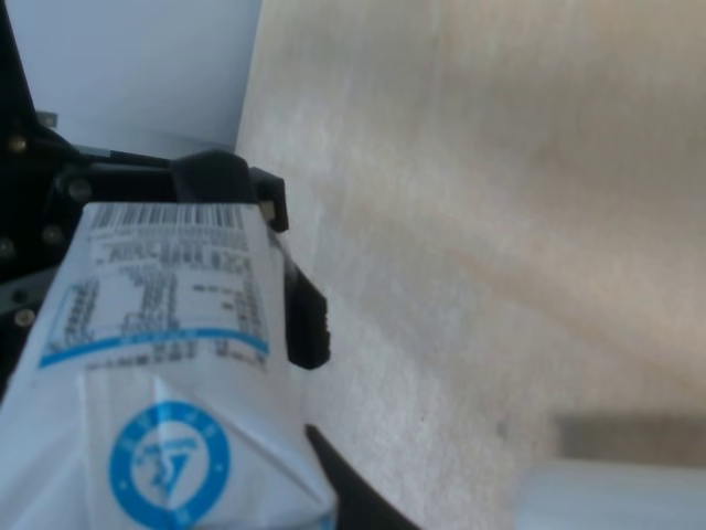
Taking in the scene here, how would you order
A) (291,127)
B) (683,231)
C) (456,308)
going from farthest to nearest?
1. (291,127)
2. (456,308)
3. (683,231)

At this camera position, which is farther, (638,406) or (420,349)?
(420,349)

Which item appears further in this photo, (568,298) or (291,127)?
(291,127)

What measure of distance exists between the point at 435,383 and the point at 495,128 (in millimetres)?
111

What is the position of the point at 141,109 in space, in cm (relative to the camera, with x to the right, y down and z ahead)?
(-15.2, -11.8, 47.5)

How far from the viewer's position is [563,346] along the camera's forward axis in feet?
0.790

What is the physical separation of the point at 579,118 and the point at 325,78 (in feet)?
0.594

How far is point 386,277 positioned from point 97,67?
267 mm

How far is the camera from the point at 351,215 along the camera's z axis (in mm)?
355

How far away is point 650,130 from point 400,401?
0.163 meters

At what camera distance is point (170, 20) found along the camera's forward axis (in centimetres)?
44.6

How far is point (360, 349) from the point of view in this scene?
346 mm

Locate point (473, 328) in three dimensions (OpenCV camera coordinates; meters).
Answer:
(0.047, 0.020, 0.277)

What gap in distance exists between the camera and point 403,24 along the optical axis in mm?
319

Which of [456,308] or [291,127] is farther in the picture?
[291,127]

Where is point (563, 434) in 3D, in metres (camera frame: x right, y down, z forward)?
(0.072, 0.055, 0.240)

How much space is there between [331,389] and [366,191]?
10.9cm

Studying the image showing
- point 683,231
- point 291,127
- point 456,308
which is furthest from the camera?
point 291,127

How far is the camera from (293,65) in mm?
412

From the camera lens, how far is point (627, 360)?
0.219 metres

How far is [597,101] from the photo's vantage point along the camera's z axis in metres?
0.231

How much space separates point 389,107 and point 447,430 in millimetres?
154

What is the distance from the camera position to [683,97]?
206 mm
